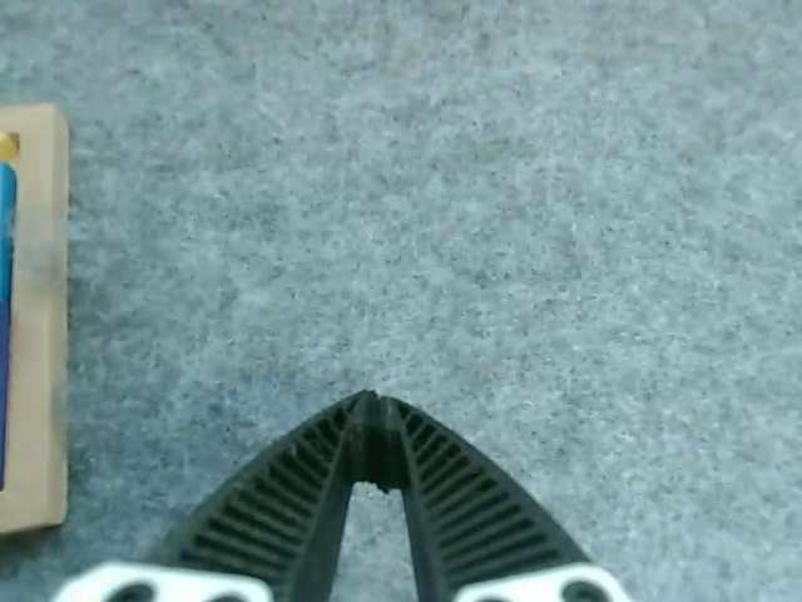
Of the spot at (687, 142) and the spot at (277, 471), the spot at (277, 471) is higher.
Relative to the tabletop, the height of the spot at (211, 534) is 61 mm.
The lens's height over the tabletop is 154 mm.
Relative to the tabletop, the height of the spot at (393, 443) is 38 mm.
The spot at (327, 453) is 42 mm above the tabletop.
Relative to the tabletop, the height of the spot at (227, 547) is 62 mm.
